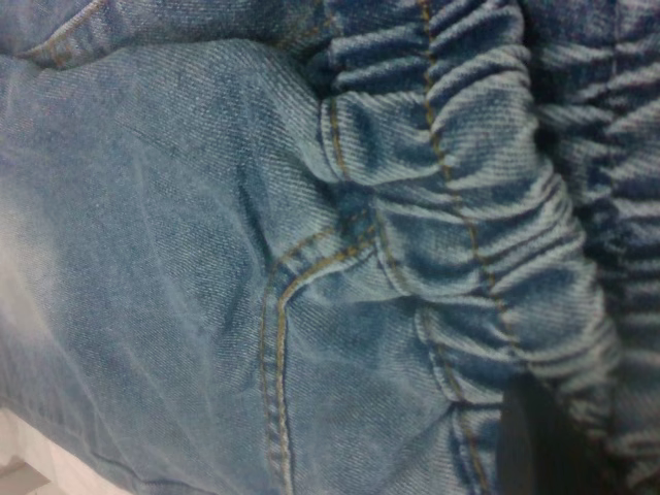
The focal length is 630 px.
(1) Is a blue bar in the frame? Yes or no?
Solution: no
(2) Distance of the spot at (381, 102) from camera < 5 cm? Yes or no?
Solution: no
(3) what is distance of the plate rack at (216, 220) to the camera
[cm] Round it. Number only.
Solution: no plate rack in view
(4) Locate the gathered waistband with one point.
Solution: (485, 248)
